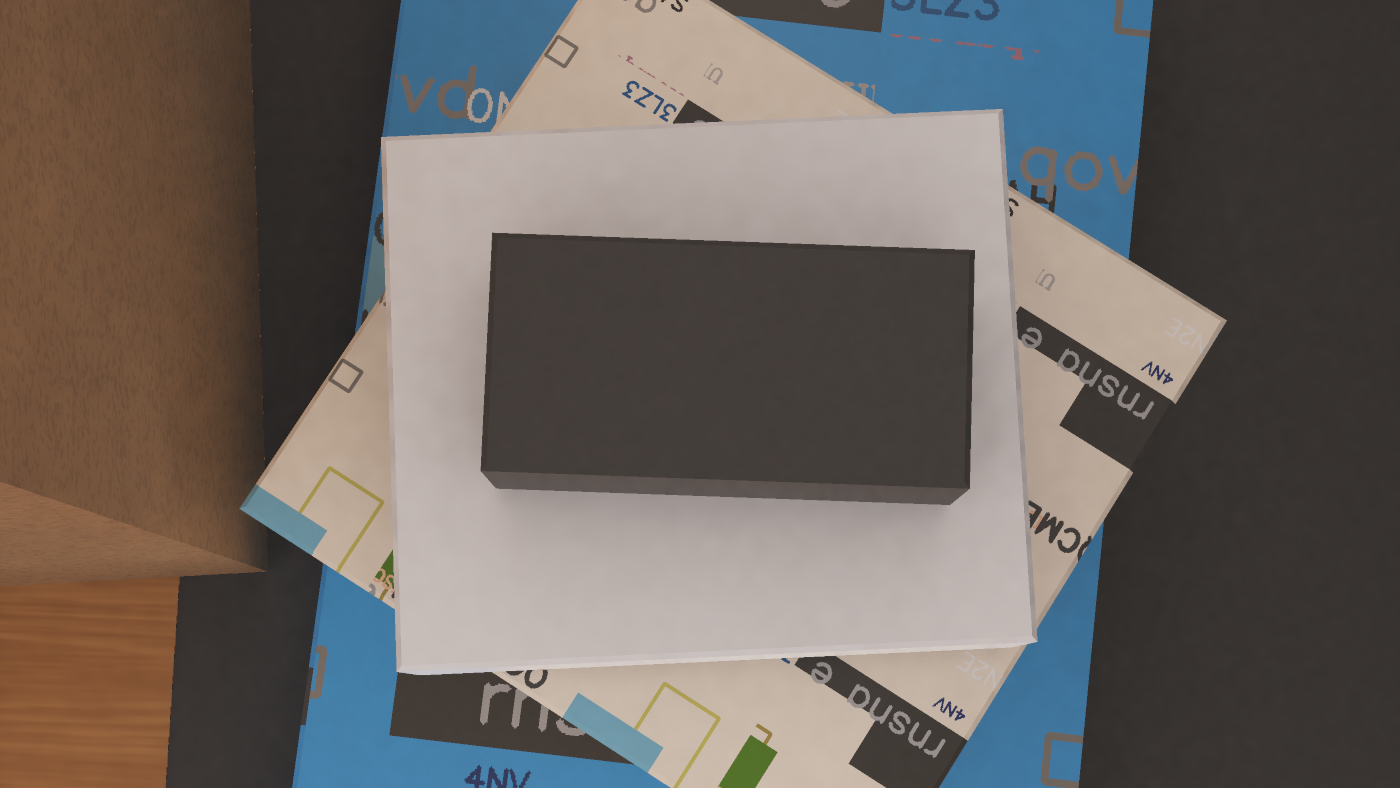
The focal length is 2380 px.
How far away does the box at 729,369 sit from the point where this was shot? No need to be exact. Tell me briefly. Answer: It's roughly 304 mm from the lens.
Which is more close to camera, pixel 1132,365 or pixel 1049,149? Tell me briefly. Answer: Pixel 1132,365 is closer.
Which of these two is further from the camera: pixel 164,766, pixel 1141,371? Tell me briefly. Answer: It's pixel 164,766.
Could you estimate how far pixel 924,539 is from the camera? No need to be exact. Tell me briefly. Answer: Around 327 mm.
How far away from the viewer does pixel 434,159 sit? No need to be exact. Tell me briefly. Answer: Roughly 334 mm from the viewpoint.
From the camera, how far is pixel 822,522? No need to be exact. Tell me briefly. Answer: The camera is 327 mm from pixel 822,522.
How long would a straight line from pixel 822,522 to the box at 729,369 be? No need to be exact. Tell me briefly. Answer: ~34 mm
